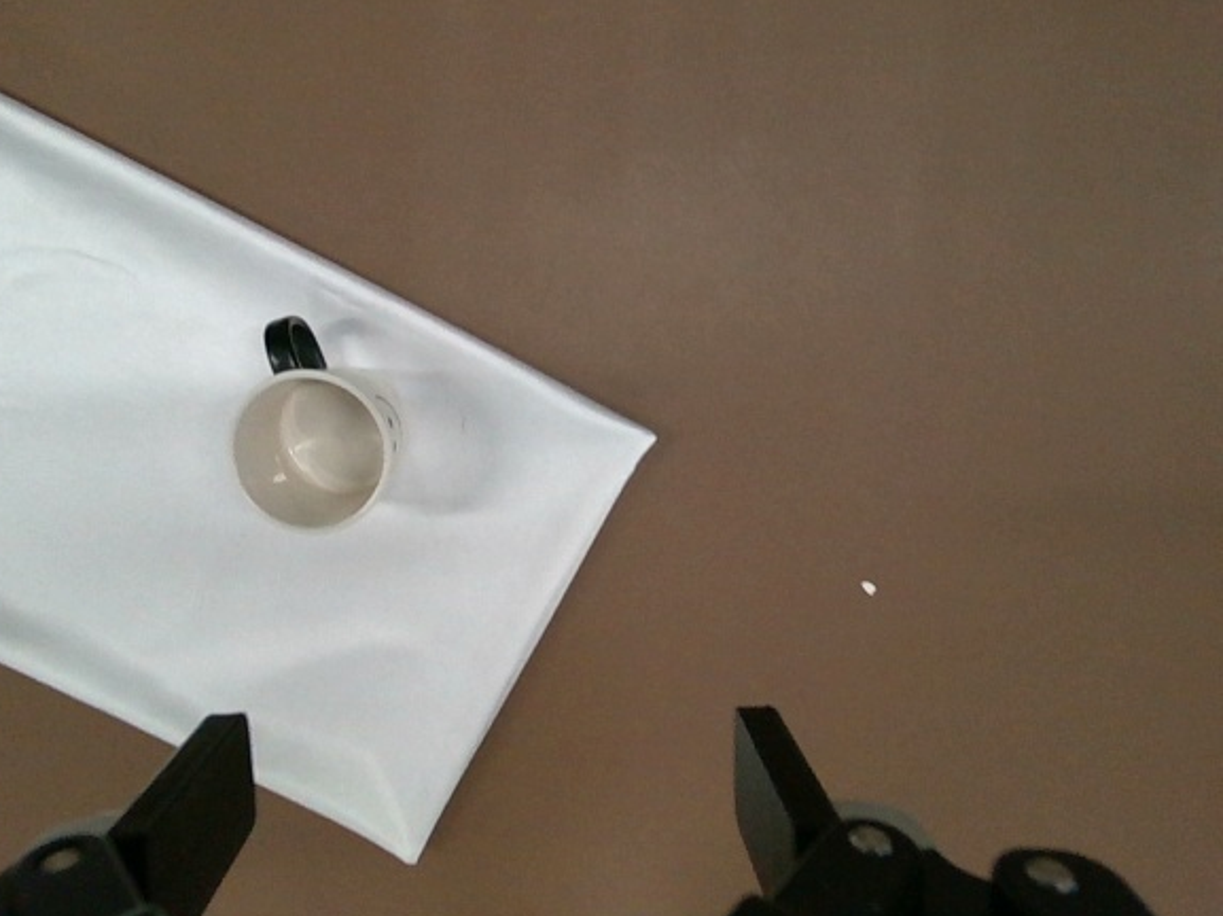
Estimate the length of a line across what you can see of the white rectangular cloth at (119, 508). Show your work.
True span ~ 34.9 cm
Edges: (34, 677), (263, 229)
Span in pixels = sqrt((263 - 34)**2 + (677 - 229)**2) = 503 px
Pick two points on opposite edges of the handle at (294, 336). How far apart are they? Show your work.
True span ~ 3.2 cm
Edges: (293, 316), (296, 367)
Span in pixels = sqrt((296 - 293)**2 + (367 - 316)**2) = 51 px
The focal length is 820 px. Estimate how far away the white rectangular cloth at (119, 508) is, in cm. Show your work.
Distance = focal length * true span / span in pixels = 820 * 34.9 / 503 = 56.9 cm
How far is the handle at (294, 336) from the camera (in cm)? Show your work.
Distance = focal length * true span / span in pixels = 820 * 3.2 / 51 = 51.5 cm
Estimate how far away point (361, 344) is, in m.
0.542
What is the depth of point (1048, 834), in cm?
59.8
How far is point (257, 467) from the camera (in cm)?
49.9
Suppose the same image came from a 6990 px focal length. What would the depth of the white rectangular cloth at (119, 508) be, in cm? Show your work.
Distance = focal length * true span / span in pixels = 6990 * 34.9 / 503 = 485.0 cm
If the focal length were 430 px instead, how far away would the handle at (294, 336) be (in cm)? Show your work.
Distance = focal length * true span / span in pixels = 430 * 3.2 / 51 = 27.0 cm
